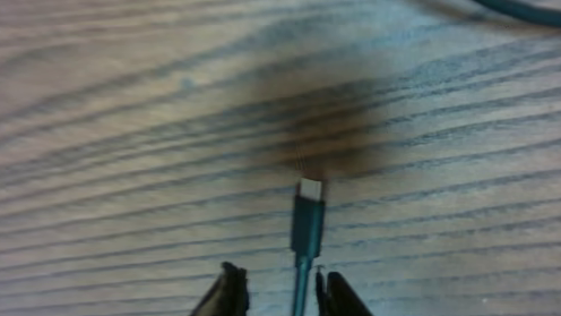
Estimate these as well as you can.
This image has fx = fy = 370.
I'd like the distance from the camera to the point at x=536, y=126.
roughly 0.119 m
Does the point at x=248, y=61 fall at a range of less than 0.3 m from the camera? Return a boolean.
true
